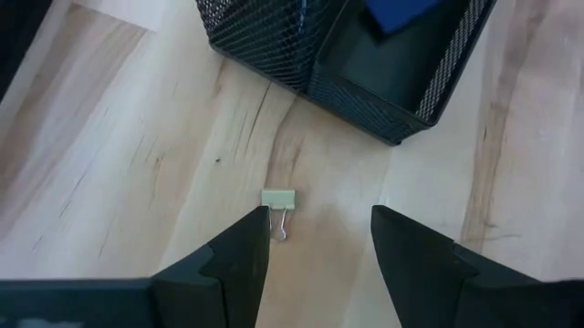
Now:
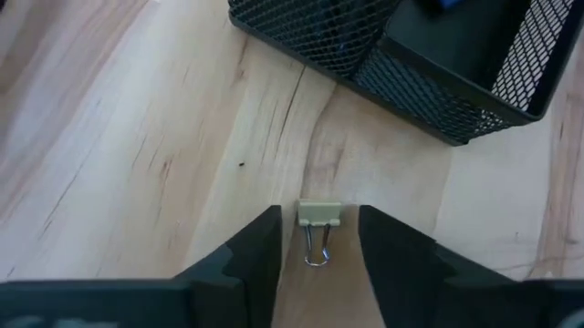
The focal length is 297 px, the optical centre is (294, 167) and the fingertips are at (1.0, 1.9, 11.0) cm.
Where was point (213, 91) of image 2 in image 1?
[197, 102]
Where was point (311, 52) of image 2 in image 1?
[273, 71]
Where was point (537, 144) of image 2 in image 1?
[463, 145]
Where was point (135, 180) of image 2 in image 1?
[134, 172]
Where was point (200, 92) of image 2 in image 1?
[186, 102]
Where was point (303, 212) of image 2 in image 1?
[265, 199]
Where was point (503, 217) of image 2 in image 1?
[433, 204]
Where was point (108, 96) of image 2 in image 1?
[114, 105]
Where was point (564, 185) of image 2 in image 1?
[486, 179]
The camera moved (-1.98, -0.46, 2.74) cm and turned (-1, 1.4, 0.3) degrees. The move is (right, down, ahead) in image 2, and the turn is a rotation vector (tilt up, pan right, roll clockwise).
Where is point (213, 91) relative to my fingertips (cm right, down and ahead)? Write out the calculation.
Same point in image 1: (197, 102)
Lens distortion: small
Corrected for the turn = (197, 102) rotated by (1, -1.4, -0.3) degrees = (188, 97)
Shift in x = 188 - 213 = -25 px
Pixels from centre = 188 - 294 = -106 px
Depth = (focal length · move right - pixels from centre · move ahead) / shift = (297 · (-1.98) - (-106) · 2.74) / (-25) = (-588.06 - (-290.44)) / (-25) = -297.62 / (-25) = 11.9 cm
Right of the camera = (x - centre x) · depth / focal length = (213 - 294) · 11.9 / 297 = -3.2 cm
Down from the camera = (y - centre y) · depth / focal length = (91 - 167) · 11.9 / 297 = -3.0 cm
Offset = (right, down, depth) - fingertips = (-3.2, -3.0, 11.9) - (1.0, 1.9, 11.0) = (-4.2, -4.9, 0.9) cm
Would the fingertips close on that exact spot? no
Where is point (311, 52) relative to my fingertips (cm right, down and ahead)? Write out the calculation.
Same point in image 1: (273, 71)
Lens distortion: small
Corrected for the turn = (273, 71) rotated by (1, -1.4, -0.3) degrees = (265, 65)
Shift in x = 265 - 311 = -46 px
Pixels from centre = 265 - 294 = -29 px
Depth = (focal length · move right - pixels from centre · move ahead) / shift = (297 · (-1.98) - (-29) · 2.74) / (-46) = (-588.06 - (-79.46)) / (-46) = -508.6 / (-46) = 11.1 cm
Right of the camera = (x - centre x) · depth / focal length = (311 - 294) · 11.1 / 297 = 0.6 cm
Down from the camera = (y - centre y) · depth / focal length = (52 - 167) · 11.1 / 297 = -4.3 cm
Offset = (right, down, depth) - fingertips = (0.6, -4.3, 11.1) - (1.0, 1.9, 11.0) = (-0.4, -6.2, 0.1) cm
Would the fingertips close on that exact spot? no
